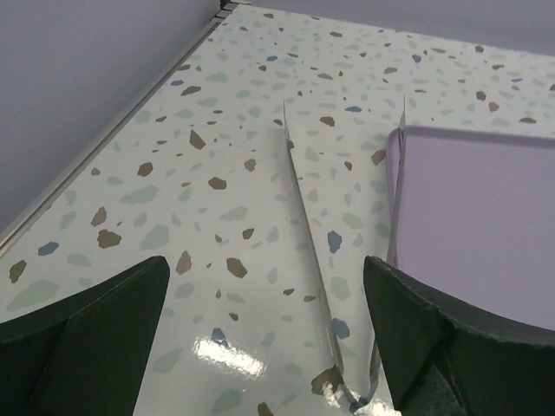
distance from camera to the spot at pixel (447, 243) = 11.3 inches.
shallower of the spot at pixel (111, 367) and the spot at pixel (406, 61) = The spot at pixel (111, 367).
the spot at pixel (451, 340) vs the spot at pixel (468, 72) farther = The spot at pixel (468, 72).
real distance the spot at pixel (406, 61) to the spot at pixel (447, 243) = 11.5 inches.
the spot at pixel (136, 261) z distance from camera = 10.7 inches.
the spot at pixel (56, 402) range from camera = 3.0 inches.
